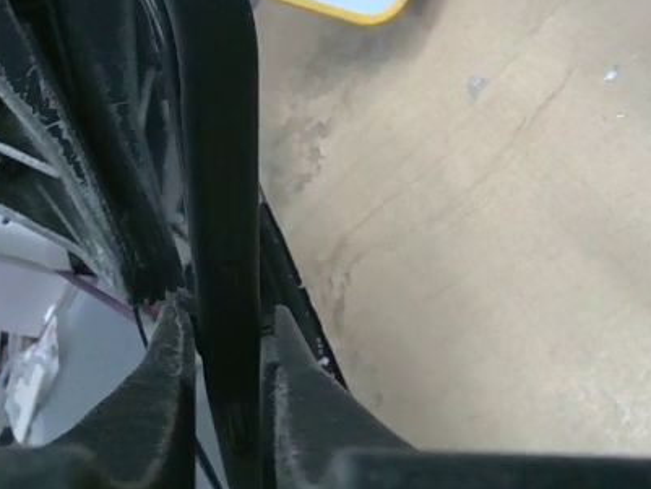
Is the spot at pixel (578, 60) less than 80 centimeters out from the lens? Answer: yes
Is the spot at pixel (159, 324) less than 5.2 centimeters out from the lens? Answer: no
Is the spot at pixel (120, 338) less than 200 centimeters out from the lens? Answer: yes
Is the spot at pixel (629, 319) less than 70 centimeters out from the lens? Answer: yes
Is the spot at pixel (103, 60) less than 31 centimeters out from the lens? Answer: yes
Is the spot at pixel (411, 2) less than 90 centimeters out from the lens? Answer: yes
